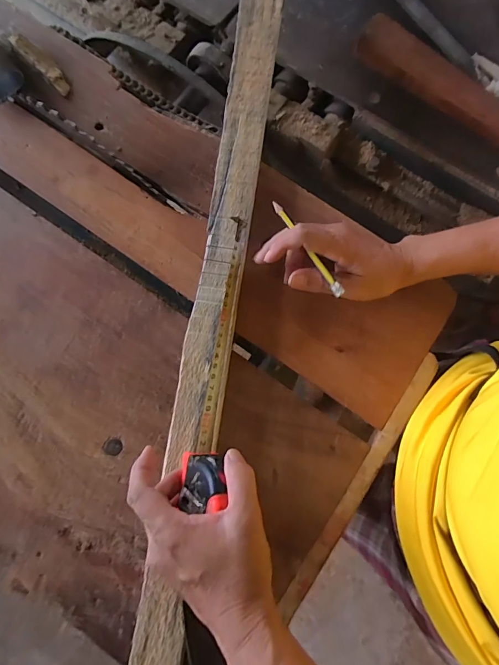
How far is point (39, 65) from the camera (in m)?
0.456
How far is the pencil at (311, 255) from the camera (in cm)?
35.2
